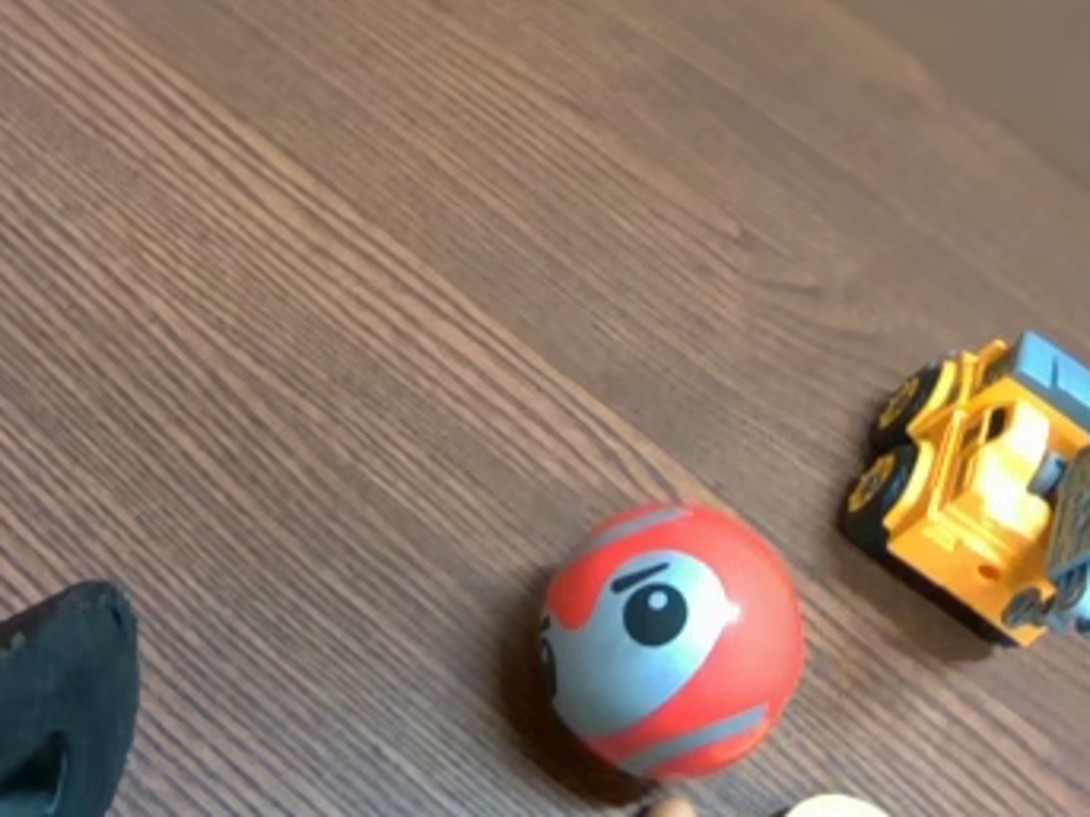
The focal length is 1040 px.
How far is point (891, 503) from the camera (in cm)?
30.0
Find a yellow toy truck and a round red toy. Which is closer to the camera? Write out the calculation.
Yellow toy truck: at (1005, 491), depth ≈ 28.0 cm
Round red toy: at (675, 624), depth ≈ 20.7 cm
Compare the depths: 20.7 < 28.0
Closer: round red toy
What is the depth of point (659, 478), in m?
0.303
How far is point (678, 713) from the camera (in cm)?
20.4
